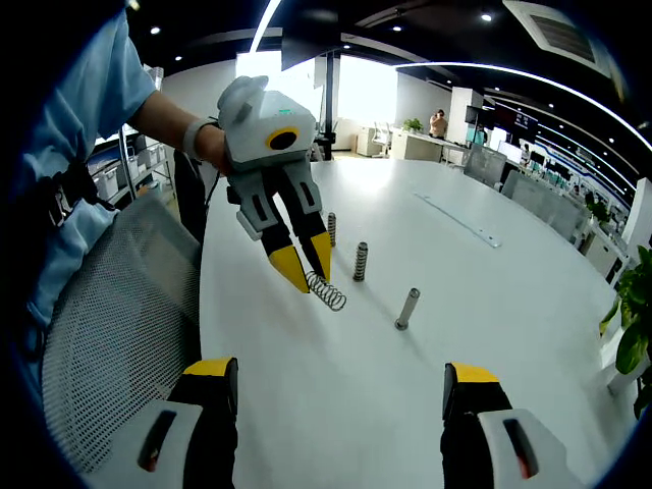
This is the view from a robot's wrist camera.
Identify whichever of the spot at pixel (x=275, y=417) and the spot at pixel (x=495, y=214) lies farther from the camera.
Options: the spot at pixel (x=495, y=214) | the spot at pixel (x=275, y=417)
=> the spot at pixel (x=495, y=214)
Need depth of the spot at pixel (x=365, y=372) from the camera.
Options: 36.0 cm | 11.0 cm | 19.9 cm
=> 19.9 cm
Report the depth value at the spot at pixel (x=340, y=136).
Options: 408.1 cm | 229.9 cm
=> 408.1 cm
Can you tell how far the spot at pixel (x=485, y=122) is from the camera?
Options: 219.9 cm | 588.6 cm | 359.8 cm
=> 219.9 cm
What's nearer the camera in this picture, the spot at pixel (x=399, y=90) or the spot at pixel (x=312, y=344)?
Options: the spot at pixel (x=399, y=90) | the spot at pixel (x=312, y=344)
=> the spot at pixel (x=312, y=344)
Roughly how far is the spot at pixel (x=312, y=344) from the spot at pixel (x=365, y=372) in the actual scene?
Options: 6.5 cm | 1.1 cm | 3.6 cm | 2.0 cm
=> 6.5 cm
